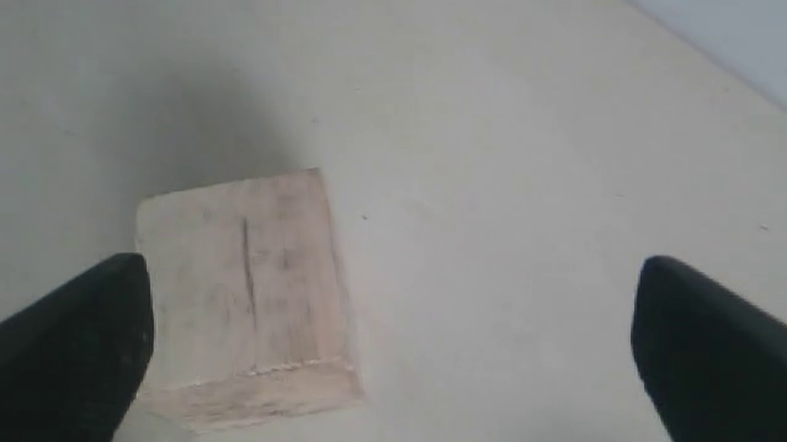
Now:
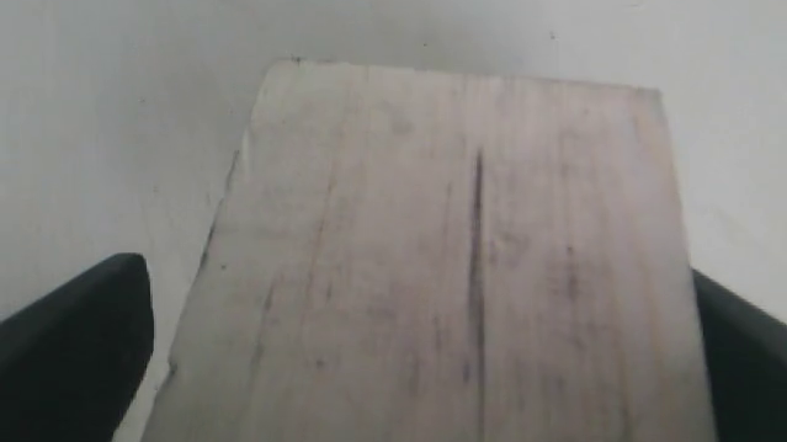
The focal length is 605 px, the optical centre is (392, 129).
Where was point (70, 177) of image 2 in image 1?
[33, 285]
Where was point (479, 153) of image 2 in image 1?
[244, 218]
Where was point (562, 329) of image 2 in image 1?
[283, 281]
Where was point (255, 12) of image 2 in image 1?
[124, 147]
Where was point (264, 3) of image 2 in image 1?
[129, 139]
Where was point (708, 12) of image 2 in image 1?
[400, 80]
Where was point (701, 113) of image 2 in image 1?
[400, 144]
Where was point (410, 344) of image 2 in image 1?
[224, 306]
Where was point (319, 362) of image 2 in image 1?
[189, 324]
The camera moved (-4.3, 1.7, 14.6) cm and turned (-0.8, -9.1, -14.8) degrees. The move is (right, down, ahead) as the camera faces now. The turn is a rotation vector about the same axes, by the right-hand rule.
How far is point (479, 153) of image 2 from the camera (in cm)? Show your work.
Match in image 1: (244, 218)
Lens distortion: small
With the camera's turn undone = (244, 218) rotated by (0.8, 9.1, 14.8) degrees = (326, 180)
Parallax in x = 326 - 479 = -153 px
Pixels from centre = 326 - 392 = -66 px
Depth = (focal length * move right - pixels from centre * move ahead) / parallax = (605 * (-4.3) - (-66) * 14.6) / (-153) = (-2601.5 - (-963.6)) / (-153) = -1637.9 / (-153) = 10.7 cm
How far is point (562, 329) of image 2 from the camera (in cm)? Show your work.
Match in image 1: (283, 281)
Lens distortion: small
With the camera's turn undone = (283, 281) rotated by (0.8, 9.1, 14.8) degrees = (346, 249)
Parallax in x = 346 - 562 = -216 px
Pixels from centre = 346 - 392 = -46 px
Depth = (focal length * move right - pixels from centre * move ahead) / parallax = (605 * (-4.3) - (-46) * 14.6) / (-216) = (-2601.5 - (-671.6)) / (-216) = -1929.9 / (-216) = 8.9 cm
